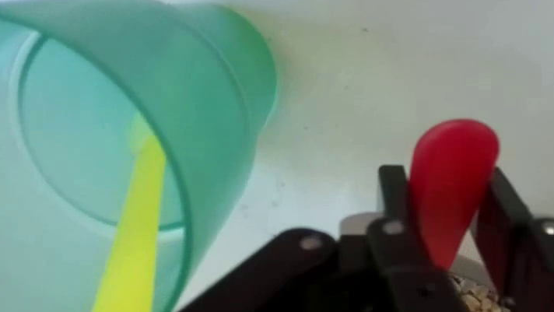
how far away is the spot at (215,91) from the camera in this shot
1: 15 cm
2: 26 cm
1
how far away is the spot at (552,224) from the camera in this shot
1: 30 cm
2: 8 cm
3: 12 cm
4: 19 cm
3
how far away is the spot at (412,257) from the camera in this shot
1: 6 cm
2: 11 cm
2
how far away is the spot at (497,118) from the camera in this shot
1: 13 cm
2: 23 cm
2
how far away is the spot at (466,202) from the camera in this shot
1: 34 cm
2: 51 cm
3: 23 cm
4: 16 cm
4
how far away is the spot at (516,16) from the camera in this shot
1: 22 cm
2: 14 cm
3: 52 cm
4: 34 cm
1
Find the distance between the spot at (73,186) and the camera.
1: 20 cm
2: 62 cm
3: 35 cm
1
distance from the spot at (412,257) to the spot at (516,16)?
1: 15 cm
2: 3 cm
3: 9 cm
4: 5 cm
1
